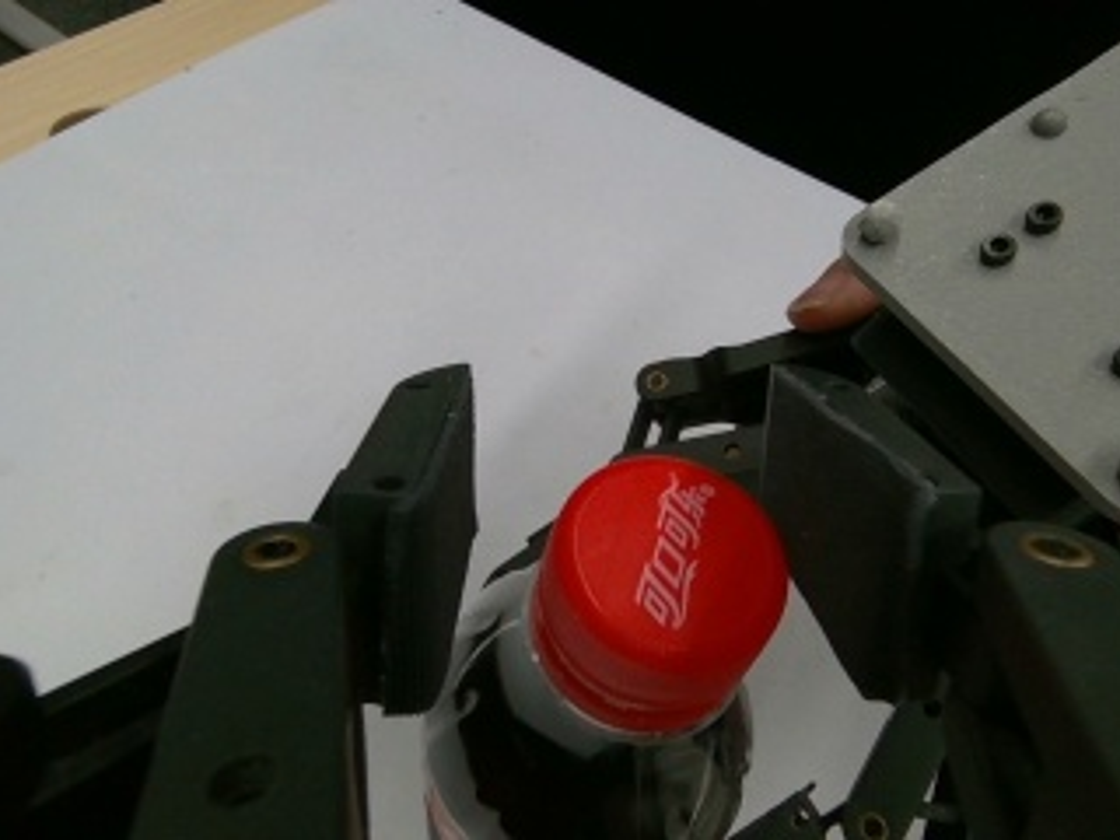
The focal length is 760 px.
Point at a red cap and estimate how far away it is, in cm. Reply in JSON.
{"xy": [659, 582], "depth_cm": 10.3}
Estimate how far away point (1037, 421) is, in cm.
10.5
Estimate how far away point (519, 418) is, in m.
0.335
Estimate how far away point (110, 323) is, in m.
0.316
